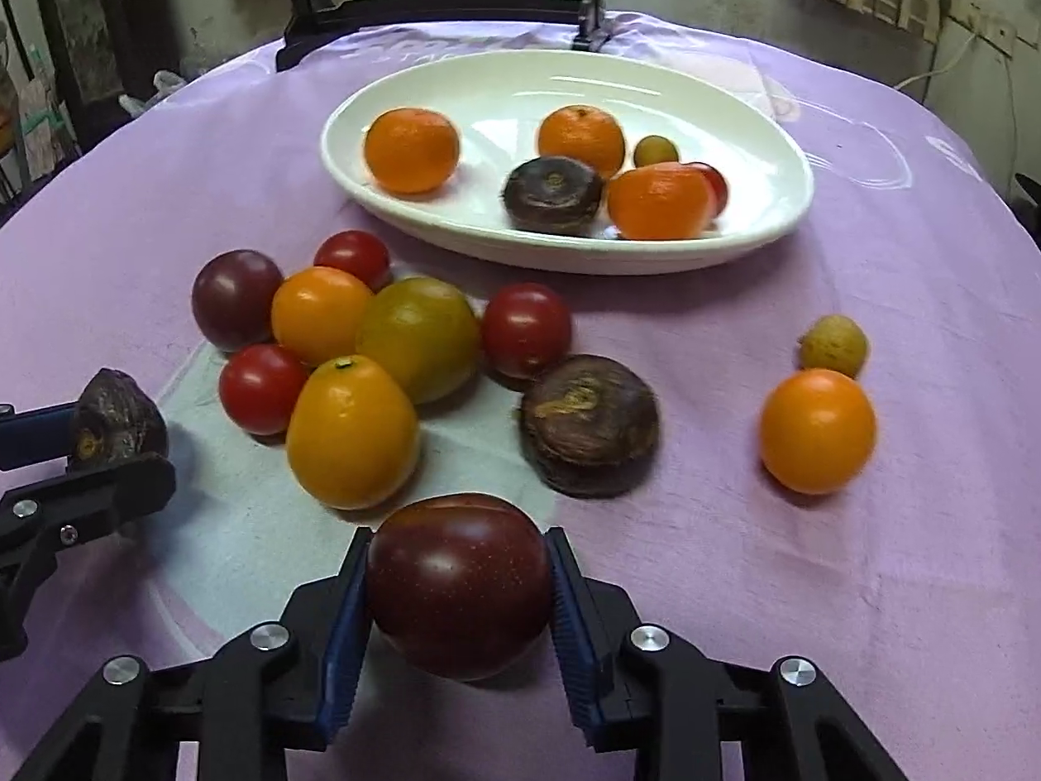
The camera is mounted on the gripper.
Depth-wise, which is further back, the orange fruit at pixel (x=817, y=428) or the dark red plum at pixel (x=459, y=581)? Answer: The orange fruit is further.
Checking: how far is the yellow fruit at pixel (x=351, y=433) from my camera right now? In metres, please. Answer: Roughly 0.123 m from the viewpoint.
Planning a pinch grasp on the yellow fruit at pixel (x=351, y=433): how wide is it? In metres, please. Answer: Something like 0.037 m.
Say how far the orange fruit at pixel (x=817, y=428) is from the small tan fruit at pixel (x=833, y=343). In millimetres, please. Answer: It's about 51 mm.
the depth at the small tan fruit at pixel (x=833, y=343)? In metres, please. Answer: Looks like 0.143 m.
